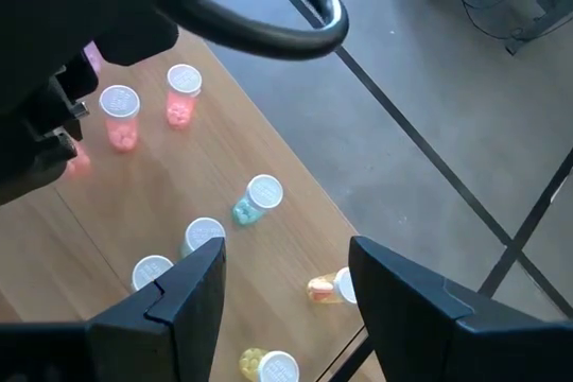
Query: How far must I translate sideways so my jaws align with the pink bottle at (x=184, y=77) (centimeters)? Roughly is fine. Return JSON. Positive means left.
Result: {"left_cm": 7}
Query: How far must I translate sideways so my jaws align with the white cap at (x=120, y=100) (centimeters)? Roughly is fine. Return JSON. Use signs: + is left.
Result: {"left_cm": 11}
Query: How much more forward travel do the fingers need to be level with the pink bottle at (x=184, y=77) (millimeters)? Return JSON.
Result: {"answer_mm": 185}
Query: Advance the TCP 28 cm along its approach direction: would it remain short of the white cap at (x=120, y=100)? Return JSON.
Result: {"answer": false}
